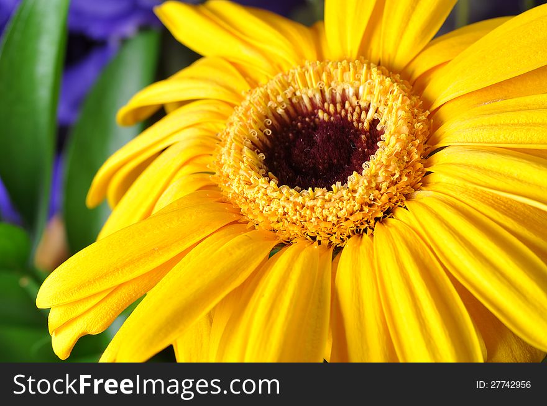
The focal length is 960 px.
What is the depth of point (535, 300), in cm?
11.4
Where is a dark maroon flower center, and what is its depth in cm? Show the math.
Pixel: (320, 151)
Opposite edges: (264, 161), (380, 139)
Size in pixels = √((380 - 264)² + (161 - 139)²) = 118 px
Real size ≈ 1.8 cm
Depth = focal length × real size / size in pixels = 960 × 1.8 / 118 = 14.6 cm
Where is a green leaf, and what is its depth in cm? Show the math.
Pixel: (104, 133)
Opposite edges: (69, 245), (142, 33)
Size in pixels = √((142 - 69)² + (245 - 33)²) = 224 px
Real size ≈ 4.3 cm
Depth = focal length × real size / size in pixels = 960 × 4.3 / 224 = 18.4 cm
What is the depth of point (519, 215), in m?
0.123
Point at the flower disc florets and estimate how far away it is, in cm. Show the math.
Pixel: (324, 149)
Opposite edges: (221, 187), (426, 114)
Size in pixels = √((426 - 221)² + (187 - 114)²) = 218 px
Real size ≈ 3.3 cm
Depth = focal length × real size / size in pixels = 960 × 3.3 / 218 = 14.5 cm
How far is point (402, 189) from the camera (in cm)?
13.2
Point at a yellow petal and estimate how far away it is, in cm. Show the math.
Pixel: (133, 251)
Opposite edges: (36, 299), (230, 206)
Size in pixels = √((230 - 36)² + (299 - 206)²) = 215 px
Real size ≈ 2.9 cm
Depth = focal length × real size / size in pixels = 960 × 2.9 / 215 = 12.9 cm
